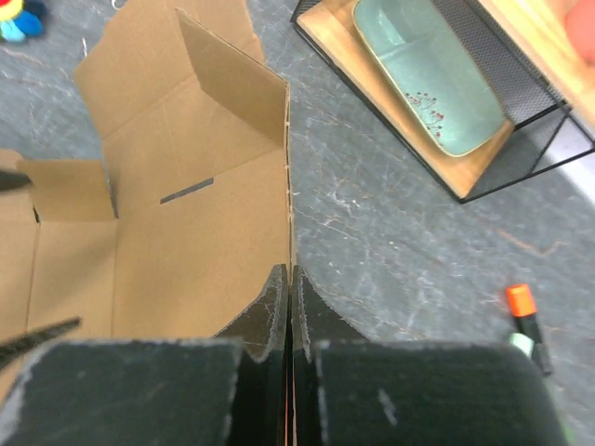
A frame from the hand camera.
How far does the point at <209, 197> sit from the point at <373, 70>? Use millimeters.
Roughly 295 mm.
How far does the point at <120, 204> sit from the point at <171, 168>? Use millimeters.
Roughly 76 mm.
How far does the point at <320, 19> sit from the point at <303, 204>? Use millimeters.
Roughly 225 mm.
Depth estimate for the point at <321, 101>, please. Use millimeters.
Roughly 409 mm.
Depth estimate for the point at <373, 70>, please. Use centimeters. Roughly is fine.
Roughly 43 cm.
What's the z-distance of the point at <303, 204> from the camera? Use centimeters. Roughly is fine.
Roughly 37 cm.
